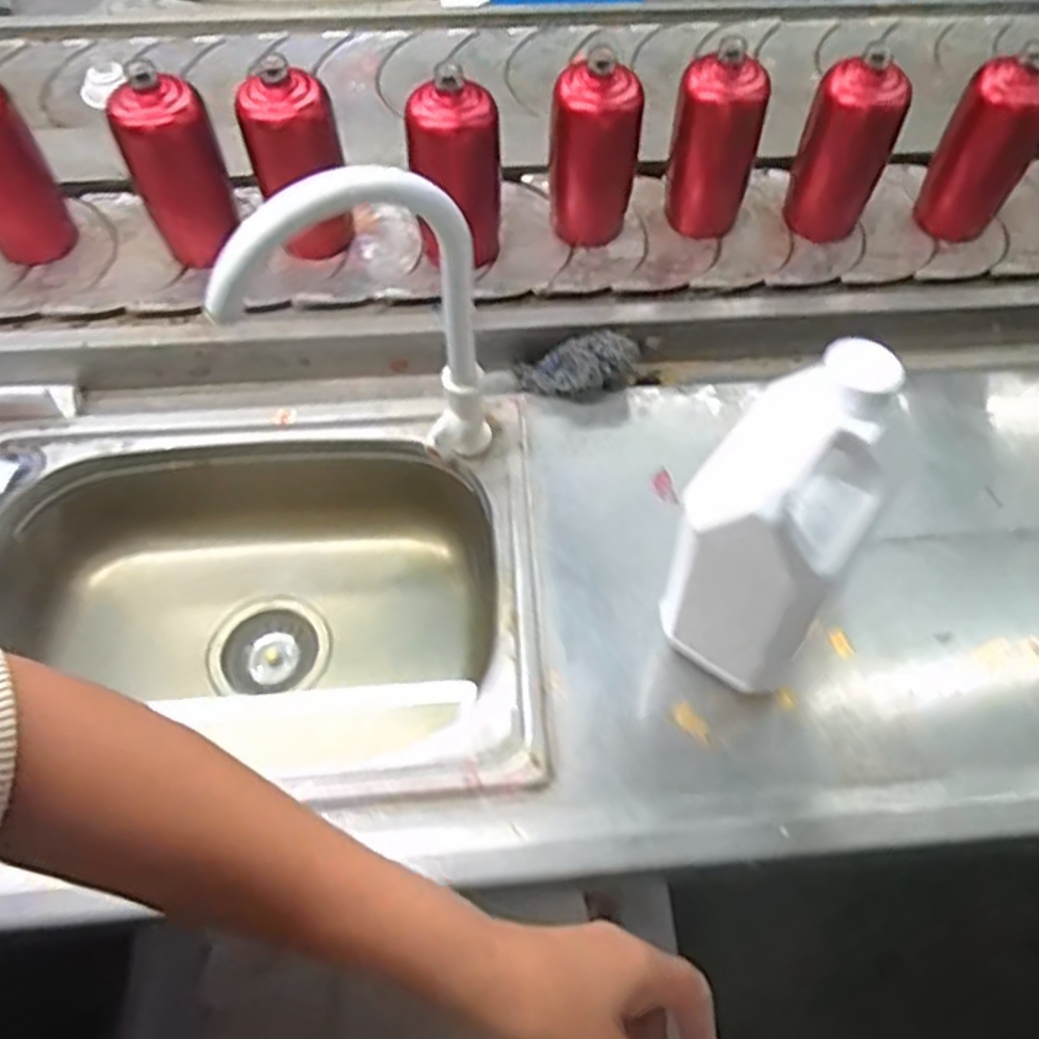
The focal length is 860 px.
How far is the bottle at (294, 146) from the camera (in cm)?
79.7
